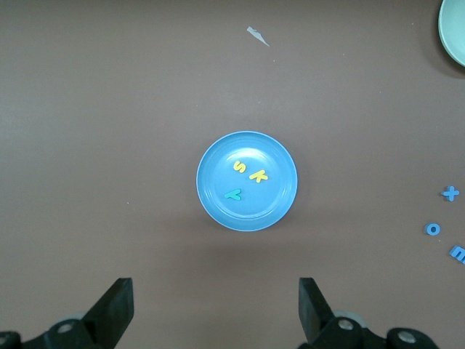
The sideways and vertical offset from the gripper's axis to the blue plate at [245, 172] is 3.2 centimeters right and 3.7 centimeters up.
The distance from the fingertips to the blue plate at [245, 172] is 41.0 centimeters.
